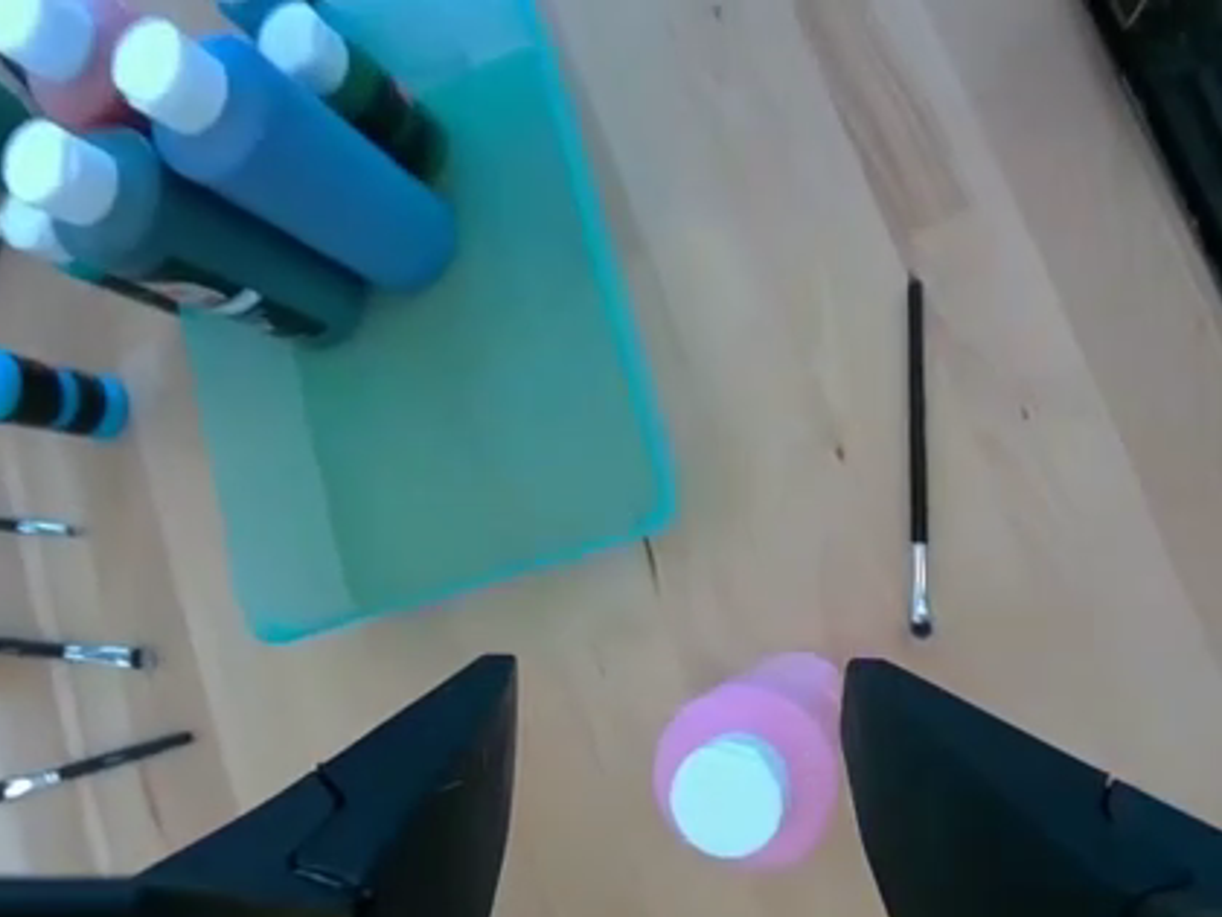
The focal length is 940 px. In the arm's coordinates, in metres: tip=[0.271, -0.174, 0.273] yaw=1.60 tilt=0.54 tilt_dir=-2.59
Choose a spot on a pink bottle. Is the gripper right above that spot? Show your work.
Pink bottle: at (746, 761)
Going straight down, the gripper lands at: (826, 658)
Offset right in the image ≈ -0.010 m
Offset up in the image ≈ -0.022 m
Image right, in the arm's axes = (cos(yaw), sin(yaw)) = (cos(1.60), sin(1.60)) = (-0.029, 1.000)
Image up, in the arm's axes = (-sin(yaw), cos(yaw)) = (-1.000, -0.029)
Move = offset right × image right + offset up × image up = -0.010 × (-0.029, 1.000) + (-0.022) × (-1.000, -0.029) = (0.022, -0.009) m
New position = tip + move = (0.271, -0.174) + (0.022, -0.009) = (0.293, -0.183) m
Length of the move = √(0.022² + (-0.009)²) = 0.024 m
Lined up (within 0.02 m)? 0.024 ≥ 0.02, so no
